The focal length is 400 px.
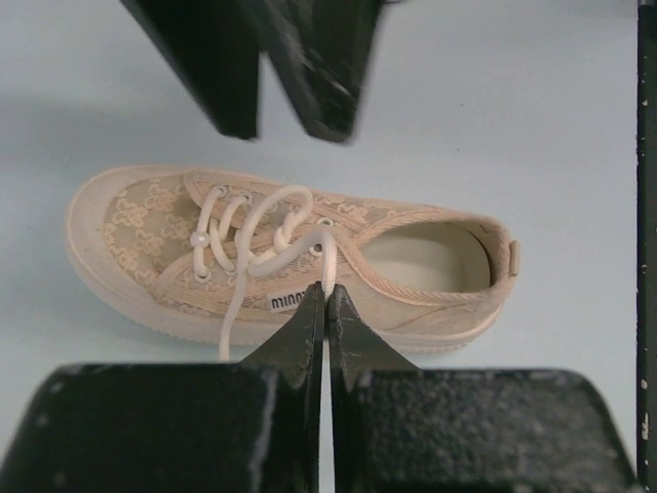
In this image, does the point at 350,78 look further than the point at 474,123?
No

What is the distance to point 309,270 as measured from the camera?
188 mm

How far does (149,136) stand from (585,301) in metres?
0.317

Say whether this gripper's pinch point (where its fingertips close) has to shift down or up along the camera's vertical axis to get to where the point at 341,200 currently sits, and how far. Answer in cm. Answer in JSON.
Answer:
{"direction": "up", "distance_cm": 4.2}

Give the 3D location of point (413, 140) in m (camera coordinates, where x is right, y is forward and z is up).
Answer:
(0.059, 0.289, 0.079)

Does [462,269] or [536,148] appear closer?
[462,269]

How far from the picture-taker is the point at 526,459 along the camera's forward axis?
0.030 metres

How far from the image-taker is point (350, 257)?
7.25 inches

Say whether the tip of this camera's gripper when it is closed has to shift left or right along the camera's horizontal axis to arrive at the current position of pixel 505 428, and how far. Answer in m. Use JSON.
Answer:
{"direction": "right", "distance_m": 0.016}

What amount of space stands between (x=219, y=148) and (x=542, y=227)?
23.1cm

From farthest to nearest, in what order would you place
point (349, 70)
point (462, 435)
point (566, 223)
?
1. point (566, 223)
2. point (349, 70)
3. point (462, 435)

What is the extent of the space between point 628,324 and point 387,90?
0.230m

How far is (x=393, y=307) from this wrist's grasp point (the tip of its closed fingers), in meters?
0.048

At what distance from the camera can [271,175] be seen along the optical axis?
0.275 m

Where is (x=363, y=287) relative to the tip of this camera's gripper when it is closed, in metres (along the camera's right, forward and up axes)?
(0.016, 0.034, 0.001)

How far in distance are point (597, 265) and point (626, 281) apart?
0.070 ft

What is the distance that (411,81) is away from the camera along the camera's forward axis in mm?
302

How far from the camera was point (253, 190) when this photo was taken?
0.708 feet

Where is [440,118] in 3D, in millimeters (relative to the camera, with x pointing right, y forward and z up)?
(80, 295, 96)

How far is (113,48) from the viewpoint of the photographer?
0.296 meters

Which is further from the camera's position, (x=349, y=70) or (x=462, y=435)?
(x=349, y=70)

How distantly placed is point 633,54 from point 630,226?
0.150 m

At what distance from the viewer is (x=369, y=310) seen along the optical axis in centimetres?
19.0

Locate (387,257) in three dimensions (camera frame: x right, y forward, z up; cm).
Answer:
(3.0, 21.7, -0.4)

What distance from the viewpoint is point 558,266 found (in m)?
0.269

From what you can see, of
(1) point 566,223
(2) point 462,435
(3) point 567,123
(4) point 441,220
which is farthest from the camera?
(3) point 567,123

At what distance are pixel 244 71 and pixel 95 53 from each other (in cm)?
23.7
